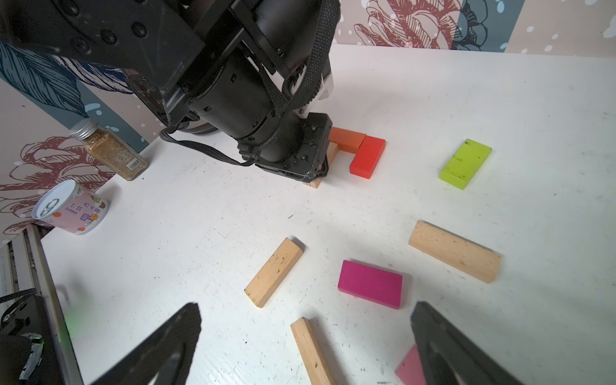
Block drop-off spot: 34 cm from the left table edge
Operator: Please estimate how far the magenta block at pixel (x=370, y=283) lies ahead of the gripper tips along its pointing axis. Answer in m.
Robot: 0.09 m
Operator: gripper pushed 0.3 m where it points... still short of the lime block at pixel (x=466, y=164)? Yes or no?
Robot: No
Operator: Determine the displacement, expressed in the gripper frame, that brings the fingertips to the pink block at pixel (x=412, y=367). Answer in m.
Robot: 0.09 m right, 0.11 m down and 0.04 m forward
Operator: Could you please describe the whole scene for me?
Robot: Several colored and plain wooden blocks are scattered over a white tabletop, with a black robot arm reaching in from the upper left. A jar with brown contents and a pink and white container stand near the left edge of the table. Patterned material with floral and dotted designs is visible behind the table.
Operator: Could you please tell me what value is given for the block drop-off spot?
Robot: The block drop-off spot is given as 34 cm from the left table edge.
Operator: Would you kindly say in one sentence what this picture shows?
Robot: The picture shows a black robot arm over a white table with wooden blocks in several colors, seen from between dark gripper fingers.
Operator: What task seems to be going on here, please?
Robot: Handling or arranging wooden blocks
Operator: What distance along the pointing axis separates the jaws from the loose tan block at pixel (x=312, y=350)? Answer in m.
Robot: 0.05 m
